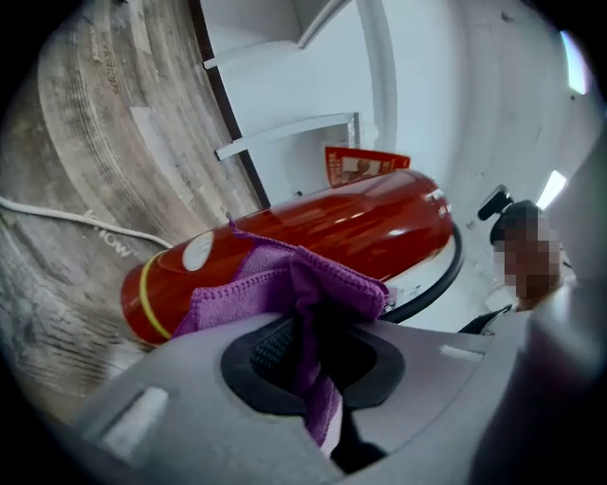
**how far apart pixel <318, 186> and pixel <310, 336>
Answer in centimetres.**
Around 140.3cm

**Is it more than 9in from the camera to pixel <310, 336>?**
No

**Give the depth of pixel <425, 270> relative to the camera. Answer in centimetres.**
Around 213.6cm

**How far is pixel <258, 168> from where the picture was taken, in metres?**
Around 1.103m

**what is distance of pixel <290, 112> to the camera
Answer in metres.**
Around 0.864m

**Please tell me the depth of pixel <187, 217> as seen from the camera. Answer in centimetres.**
Around 27.8cm

